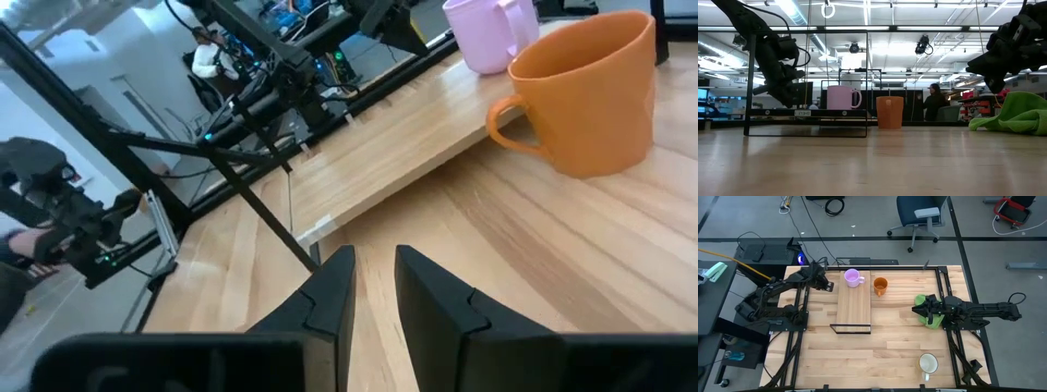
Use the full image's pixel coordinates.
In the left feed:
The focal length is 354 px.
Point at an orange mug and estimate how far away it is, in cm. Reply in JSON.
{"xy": [590, 93], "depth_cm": 23.2}
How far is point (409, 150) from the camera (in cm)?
38.0
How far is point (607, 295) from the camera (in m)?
0.200
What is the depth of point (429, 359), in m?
0.081
